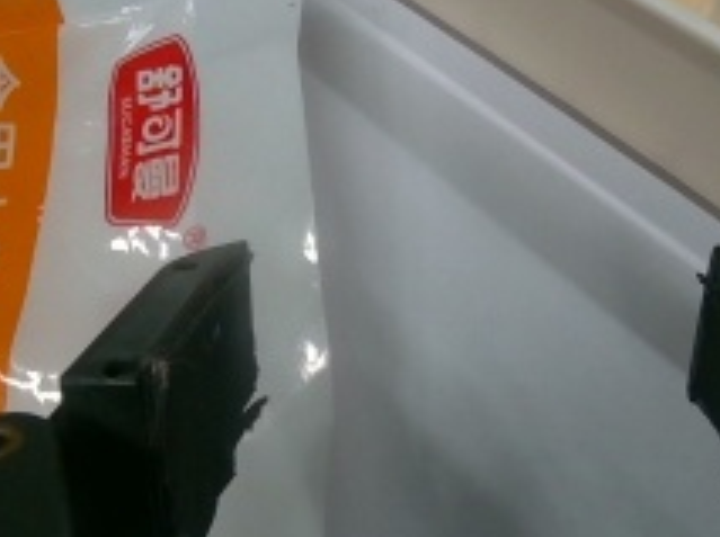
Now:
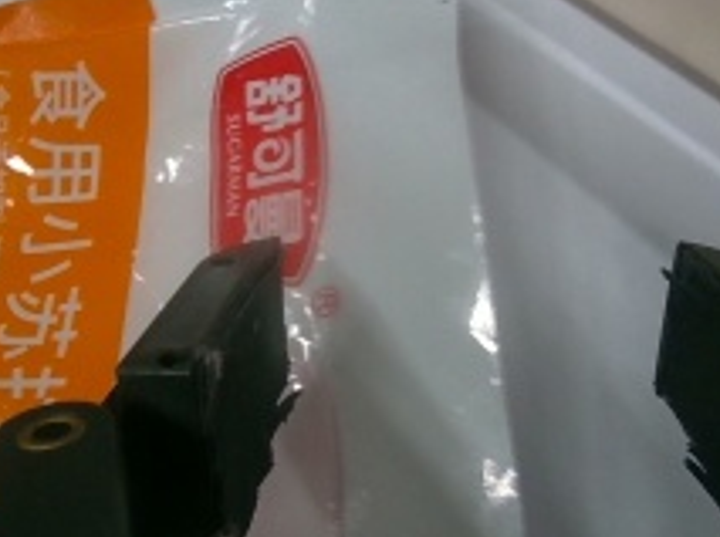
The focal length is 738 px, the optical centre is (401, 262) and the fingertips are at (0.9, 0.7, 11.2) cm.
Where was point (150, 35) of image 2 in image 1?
[58, 35]
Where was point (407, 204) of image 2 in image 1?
[262, 163]
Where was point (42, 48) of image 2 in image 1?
out of view
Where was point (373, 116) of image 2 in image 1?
[235, 96]
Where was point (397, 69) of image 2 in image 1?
[258, 59]
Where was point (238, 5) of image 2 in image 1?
[132, 10]
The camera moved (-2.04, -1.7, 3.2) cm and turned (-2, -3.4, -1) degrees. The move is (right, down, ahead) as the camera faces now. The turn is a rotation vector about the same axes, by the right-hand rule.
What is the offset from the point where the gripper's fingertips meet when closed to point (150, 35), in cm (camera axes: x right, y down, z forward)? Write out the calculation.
Same point in image 1: (58, 35)
Lens distortion: small
Without the rotation = (58, 35) rotated by (2, 3.4, 1) degrees = (110, 7)
Shift in x = 110 − 150 = -40 px
Pixels from centre = 110 − 401 = -291 px
Depth = (focal length × move right − pixels from centre × move ahead) / shift = (738 × (-2.04) − (-291) × 3.2) / (-40) = (-1505.52 − (-931.2)) / (-40) = -574.32 / (-40) = 14.4 cm
Right of the camera = (x − centre x) × depth / focal length = (150 − 401) × 14.4 / 738 = -4.9 cm
Down from the camera = (y − centre y) × depth / focal length = (35 − 262) × 14.4 / 738 = -4.4 cm
Offset = (right, down, depth) − fingertips = (-4.9, -4.4, 14.4) − (0.9, 0.7, 11.2) = (-5.8, -5.1, 3.2) cm
Between the fingers? no
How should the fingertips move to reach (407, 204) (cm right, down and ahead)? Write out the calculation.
Same point in image 1: (262, 163)
Lens distortion: small
Without the rotation = (262, 163) rotated by (2, 3.4, 1) degrees = (308, 136)
Shift in x = 308 − 407 = -99 px
Pixels from centre = 308 − 401 = -93 px
Depth = (focal length × move right − pixels from centre × move ahead) / shift = (738 × (-2.04) − (-93) × 3.2) / (-99) = (-1505.52 − (-297.6)) / (-99) = -1207.92 / (-99) = 12.2 cm
Right of the camera = (x − centre x) × depth / focal length = (407 − 401) × 12.2 / 738 = 0.1 cm
Down from the camera = (y − centre y) × depth / focal length = (204 − 262) × 12.2 / 738 = -1.0 cm
Offset = (right, down, depth) − fingertips = (0.1, -1.0, 12.2) − (0.9, 0.7, 11.2) = (-0.8, -1.7, 1.0) cm
Between the fingers? maybe
